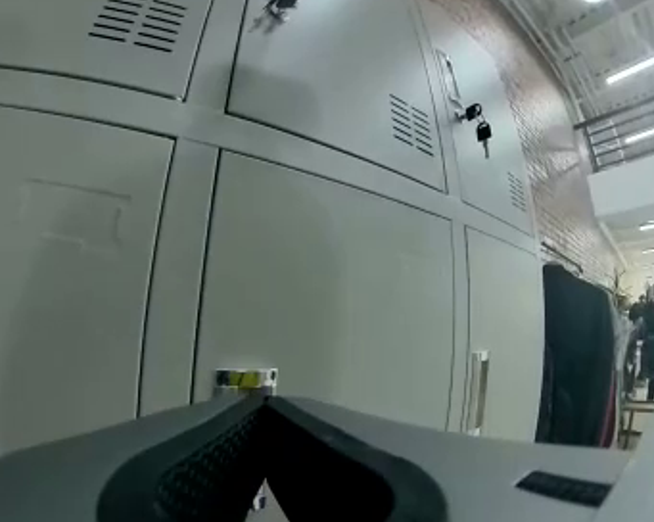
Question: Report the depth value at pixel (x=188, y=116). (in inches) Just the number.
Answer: 6.6

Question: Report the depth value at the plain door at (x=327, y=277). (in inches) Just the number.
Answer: 8.5

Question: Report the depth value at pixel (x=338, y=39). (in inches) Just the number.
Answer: 10.5

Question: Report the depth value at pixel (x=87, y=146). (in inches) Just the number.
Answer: 5.0

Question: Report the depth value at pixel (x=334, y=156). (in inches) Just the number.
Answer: 9.3

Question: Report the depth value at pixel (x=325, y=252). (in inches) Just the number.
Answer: 8.6

